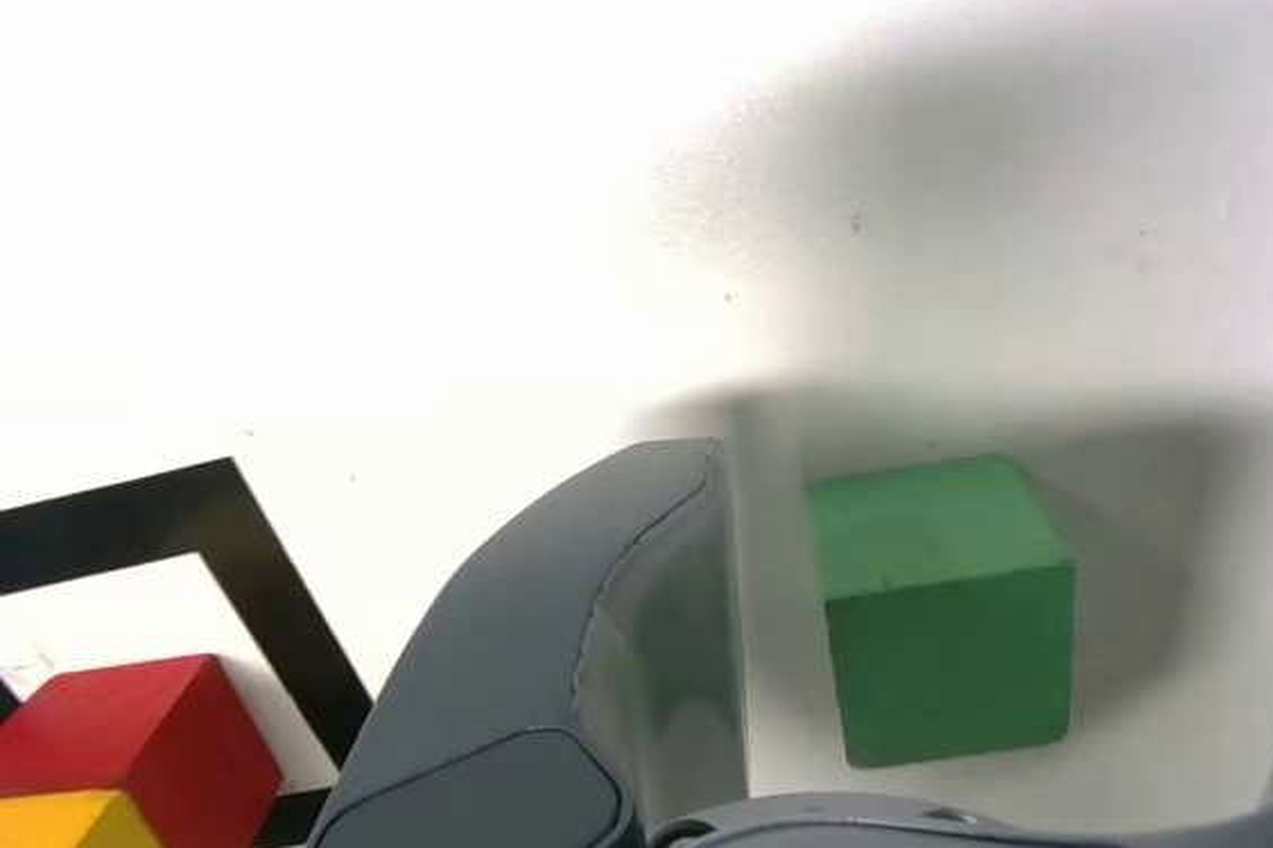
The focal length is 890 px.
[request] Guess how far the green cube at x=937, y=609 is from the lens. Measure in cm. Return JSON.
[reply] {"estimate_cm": 14.2}
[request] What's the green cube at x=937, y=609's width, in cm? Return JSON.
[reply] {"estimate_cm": 4.0}
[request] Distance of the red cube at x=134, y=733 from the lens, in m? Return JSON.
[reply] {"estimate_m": 0.176}
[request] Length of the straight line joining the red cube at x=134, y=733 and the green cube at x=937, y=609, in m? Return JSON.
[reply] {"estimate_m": 0.159}
